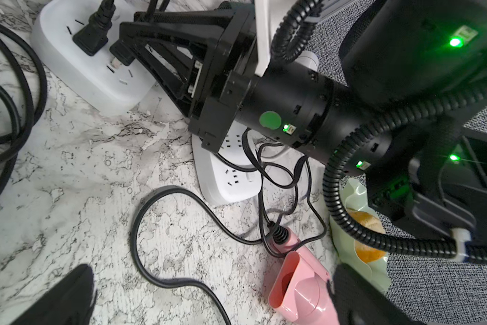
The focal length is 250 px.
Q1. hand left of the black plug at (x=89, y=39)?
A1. no

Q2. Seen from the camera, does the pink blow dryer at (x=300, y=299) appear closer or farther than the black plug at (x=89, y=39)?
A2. farther

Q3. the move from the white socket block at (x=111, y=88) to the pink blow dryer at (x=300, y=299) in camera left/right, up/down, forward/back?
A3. right 18.9 cm, then down 22.1 cm, then forward 9.7 cm

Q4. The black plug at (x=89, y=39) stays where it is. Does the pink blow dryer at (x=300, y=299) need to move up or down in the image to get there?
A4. up

